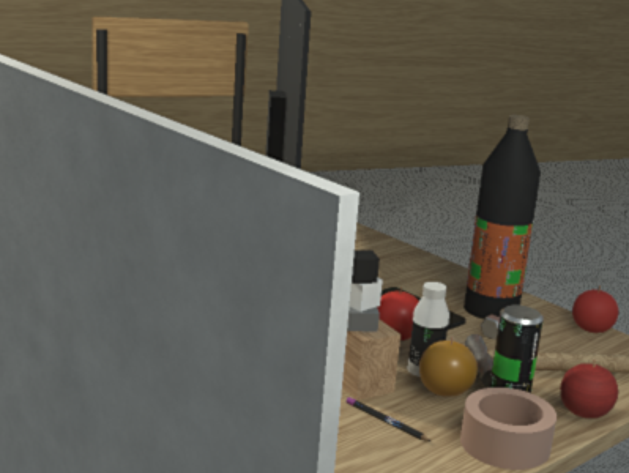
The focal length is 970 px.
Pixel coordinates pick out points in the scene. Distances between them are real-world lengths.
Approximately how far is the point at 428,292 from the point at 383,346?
10.2 centimetres

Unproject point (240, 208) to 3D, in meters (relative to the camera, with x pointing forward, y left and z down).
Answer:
(0.823, 0.062, -0.023)

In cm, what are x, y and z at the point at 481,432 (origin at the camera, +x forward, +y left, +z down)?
(108.0, -18.9, 22.3)

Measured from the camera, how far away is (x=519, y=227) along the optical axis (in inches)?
56.21

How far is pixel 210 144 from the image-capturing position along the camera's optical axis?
2.763ft

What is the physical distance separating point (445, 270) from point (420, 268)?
0.044 m

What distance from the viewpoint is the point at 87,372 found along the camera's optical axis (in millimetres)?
1094

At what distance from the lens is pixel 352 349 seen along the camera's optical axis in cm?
120.5

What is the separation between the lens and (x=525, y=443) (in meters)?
1.066

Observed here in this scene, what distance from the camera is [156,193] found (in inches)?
36.20

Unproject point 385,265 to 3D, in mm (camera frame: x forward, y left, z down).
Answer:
(1673, -124, 51)

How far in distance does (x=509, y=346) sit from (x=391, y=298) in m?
0.244

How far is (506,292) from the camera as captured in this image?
1.460 metres

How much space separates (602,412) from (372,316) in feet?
1.017

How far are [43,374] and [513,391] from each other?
56.6 cm

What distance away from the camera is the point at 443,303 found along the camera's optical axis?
4.132ft

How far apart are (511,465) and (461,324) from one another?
392mm

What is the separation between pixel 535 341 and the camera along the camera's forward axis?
3.795 ft
